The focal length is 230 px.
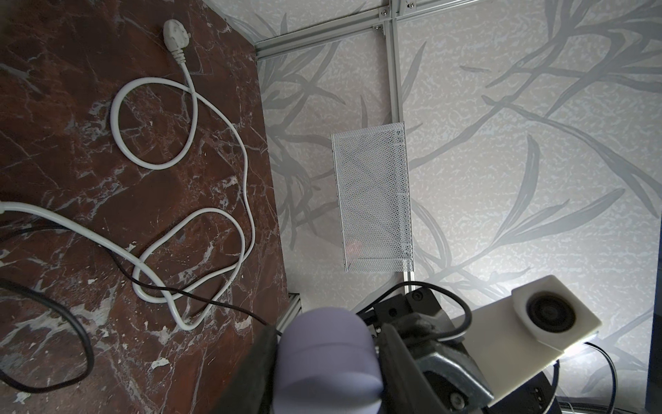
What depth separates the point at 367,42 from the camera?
0.636 m

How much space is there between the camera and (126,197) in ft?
0.969

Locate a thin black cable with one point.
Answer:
(220, 304)

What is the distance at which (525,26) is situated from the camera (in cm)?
55.3

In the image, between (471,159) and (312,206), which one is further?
(312,206)

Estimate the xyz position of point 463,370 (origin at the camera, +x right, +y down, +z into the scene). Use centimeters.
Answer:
(6.7, 7.7, 11.5)

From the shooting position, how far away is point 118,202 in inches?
11.32

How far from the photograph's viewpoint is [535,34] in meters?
0.551

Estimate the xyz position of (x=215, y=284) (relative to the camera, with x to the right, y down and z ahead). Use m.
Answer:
(-0.213, 0.137, 0.430)

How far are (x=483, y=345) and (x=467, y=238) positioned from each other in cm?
57.5

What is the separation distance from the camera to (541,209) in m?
0.600

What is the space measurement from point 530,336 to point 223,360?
0.482 meters

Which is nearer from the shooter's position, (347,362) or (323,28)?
(347,362)

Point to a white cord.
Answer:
(193, 118)

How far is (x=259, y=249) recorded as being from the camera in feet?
1.909

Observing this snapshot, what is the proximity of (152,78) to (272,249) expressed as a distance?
43.6 cm

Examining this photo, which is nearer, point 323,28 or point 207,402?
point 207,402

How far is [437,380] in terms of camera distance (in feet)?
0.424

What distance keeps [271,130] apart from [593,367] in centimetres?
109.8
